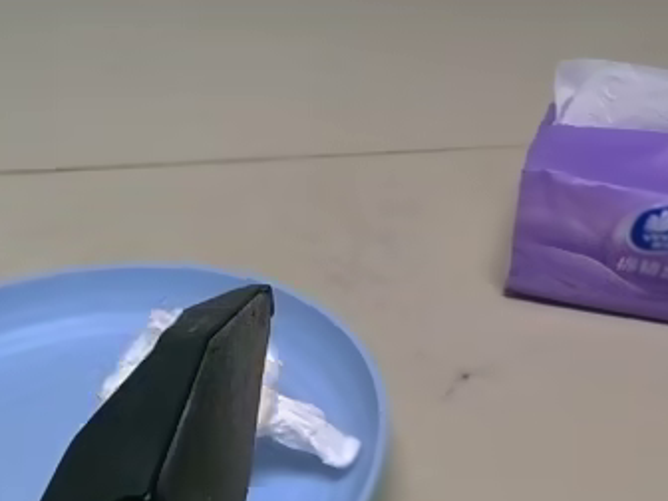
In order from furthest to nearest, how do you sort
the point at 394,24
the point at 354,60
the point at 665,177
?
the point at 394,24 > the point at 354,60 > the point at 665,177

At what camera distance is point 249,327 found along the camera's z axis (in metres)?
0.118

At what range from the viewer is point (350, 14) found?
82.7 cm

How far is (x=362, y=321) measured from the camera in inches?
12.91

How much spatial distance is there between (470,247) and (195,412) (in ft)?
0.982

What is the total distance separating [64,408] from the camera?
0.892ft

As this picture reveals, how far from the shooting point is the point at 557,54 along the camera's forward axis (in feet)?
2.244

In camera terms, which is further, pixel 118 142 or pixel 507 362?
pixel 118 142

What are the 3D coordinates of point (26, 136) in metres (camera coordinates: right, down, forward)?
(-0.192, -0.072, 0.525)

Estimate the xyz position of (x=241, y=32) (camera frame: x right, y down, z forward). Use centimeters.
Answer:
(-8.5, -20.5, 75.7)

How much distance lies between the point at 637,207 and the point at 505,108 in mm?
279

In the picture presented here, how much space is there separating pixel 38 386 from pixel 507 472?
0.531 feet

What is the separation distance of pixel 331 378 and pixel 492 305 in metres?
0.110

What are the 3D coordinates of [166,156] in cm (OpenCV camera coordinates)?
(-10.0, -5.7, 49.1)

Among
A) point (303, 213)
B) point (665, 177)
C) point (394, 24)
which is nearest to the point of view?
point (665, 177)

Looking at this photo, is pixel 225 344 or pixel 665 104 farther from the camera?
pixel 665 104

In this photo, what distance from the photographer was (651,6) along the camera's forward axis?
87.8 cm

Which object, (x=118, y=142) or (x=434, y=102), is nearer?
(x=118, y=142)

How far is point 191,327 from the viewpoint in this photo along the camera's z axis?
10.9cm

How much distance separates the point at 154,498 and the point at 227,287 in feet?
0.713

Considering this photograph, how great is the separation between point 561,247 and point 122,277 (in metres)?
0.173

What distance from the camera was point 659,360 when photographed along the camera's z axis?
0.296 meters

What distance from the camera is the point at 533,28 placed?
2.543ft
